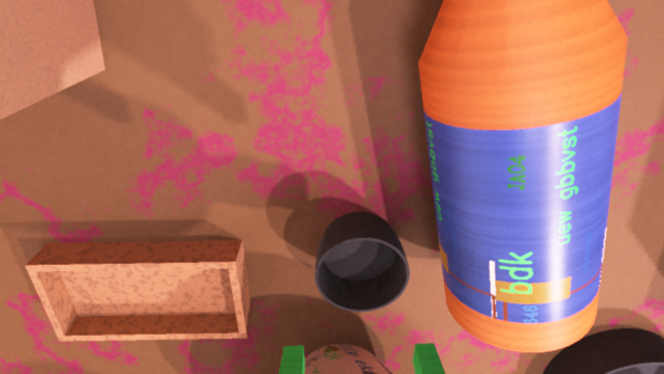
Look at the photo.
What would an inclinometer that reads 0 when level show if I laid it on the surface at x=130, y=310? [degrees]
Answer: 2 deg.
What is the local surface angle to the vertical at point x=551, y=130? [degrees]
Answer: 88 deg.
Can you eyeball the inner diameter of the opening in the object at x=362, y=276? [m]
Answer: 0.038 m.
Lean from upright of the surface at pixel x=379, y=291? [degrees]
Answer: 3 deg.
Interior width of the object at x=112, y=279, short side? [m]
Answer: 0.040 m.
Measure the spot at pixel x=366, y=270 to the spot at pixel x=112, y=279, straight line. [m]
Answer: 0.125 m.
